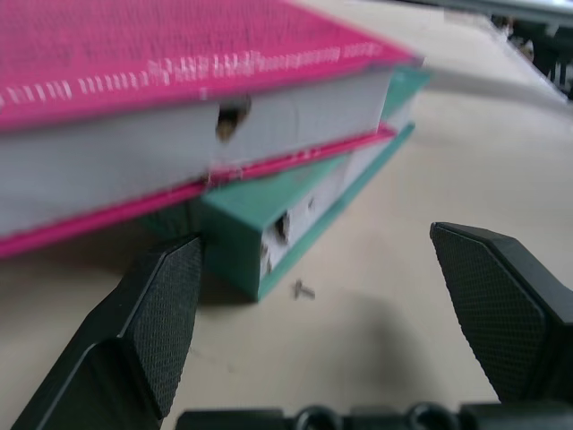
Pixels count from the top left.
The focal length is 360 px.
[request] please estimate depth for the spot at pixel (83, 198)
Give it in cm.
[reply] Somewhere near 7.8 cm.
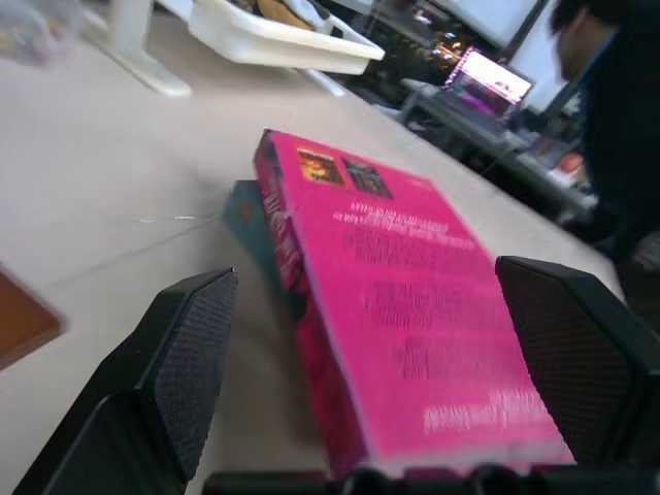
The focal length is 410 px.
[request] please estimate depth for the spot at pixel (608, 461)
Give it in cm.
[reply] Somewhere near 6.4 cm.
